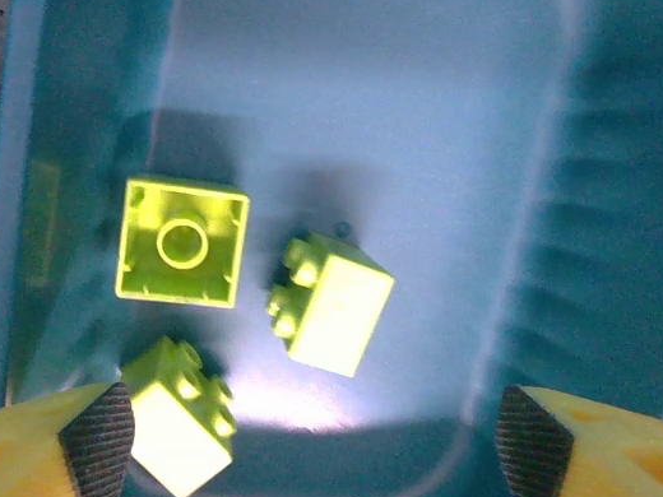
**From the camera, how far is the spot at pixel (622,114)?**
Maybe 15.6 centimeters.

**What depth does the camera see the spot at pixel (47,412) at?**
Maybe 7.6 centimeters.

**Between the spot at pixel (543,484) and the spot at pixel (514,162), which is further from where the shot was taken?**
The spot at pixel (514,162) is further.

